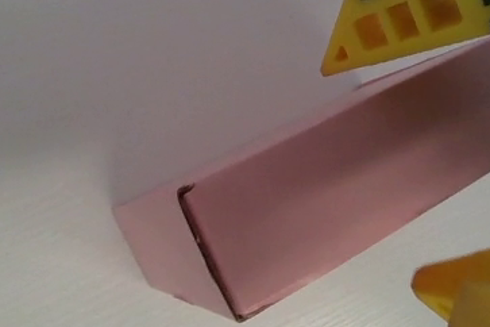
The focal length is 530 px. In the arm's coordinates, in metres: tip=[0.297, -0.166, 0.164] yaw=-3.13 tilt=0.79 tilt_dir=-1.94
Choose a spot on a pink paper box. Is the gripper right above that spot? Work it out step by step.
Pink paper box: at (253, 226)
Spot straight below the gripper: (71, 275)
Offset right in the picture ≈ 0.036 m
Offset up in the picture ≈ 0.017 m
Picture right, in the arm's axes = (cos(yaw), sin(yaw)) = (cos(-3.13), sin(-3.13)) = (-1.000, -0.012)
Picture up, in the arm's axes = (-sin(yaw), cos(yaw)) = (0.012, -1.000)
Move = offset right × picture right + offset up × picture up = 0.036 × (-1.000, -0.012) + 0.017 × (0.012, -1.000) = (-0.036, -0.017) m
Goal = tip + move = (0.297, -0.166) + (-0.036, -0.017) = (0.261, -0.183) m
Distance to move = √((-0.036)² + (-0.017)²) = 0.040 m
Lined up (within 0.02 m)? 0.040 ≥ 0.02, so no
